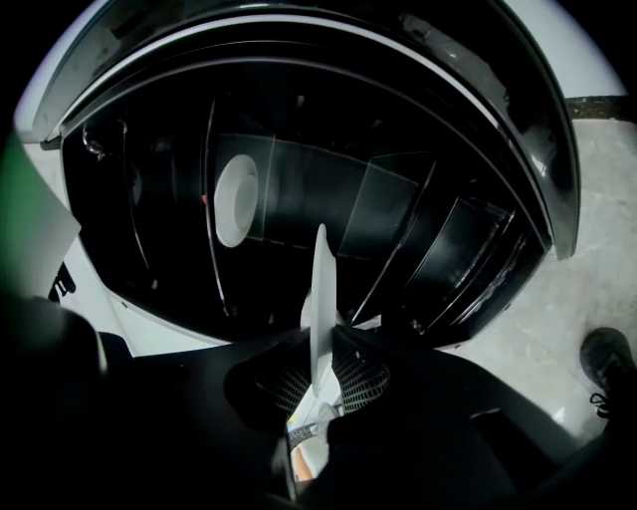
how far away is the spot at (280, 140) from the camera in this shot It's roughly 29.5 cm from the lens.
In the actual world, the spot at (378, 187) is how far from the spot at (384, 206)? ~5.4 cm
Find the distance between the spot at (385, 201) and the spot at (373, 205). roughly 3.4 cm
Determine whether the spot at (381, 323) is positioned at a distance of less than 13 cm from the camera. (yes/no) no
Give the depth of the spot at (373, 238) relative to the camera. Roughly 42.6 cm from the viewpoint.
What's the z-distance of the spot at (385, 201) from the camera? Approximately 37.4 cm.
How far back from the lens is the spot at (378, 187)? Its depth is about 35.7 cm.
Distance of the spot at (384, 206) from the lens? The depth is 38.1 cm.
